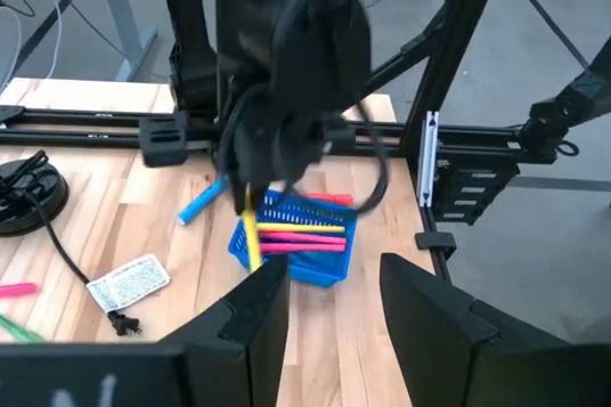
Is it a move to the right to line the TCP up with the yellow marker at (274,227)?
no
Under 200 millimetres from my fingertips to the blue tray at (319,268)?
no
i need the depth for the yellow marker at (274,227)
528 millimetres
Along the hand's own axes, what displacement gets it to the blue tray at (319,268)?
10 millimetres right, 197 millimetres down, 355 millimetres forward
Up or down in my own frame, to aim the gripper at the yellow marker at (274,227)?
down
